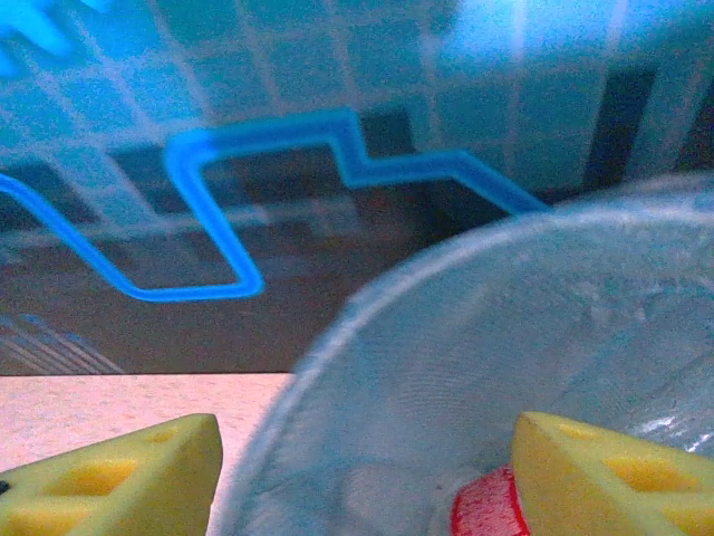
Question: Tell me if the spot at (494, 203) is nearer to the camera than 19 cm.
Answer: no

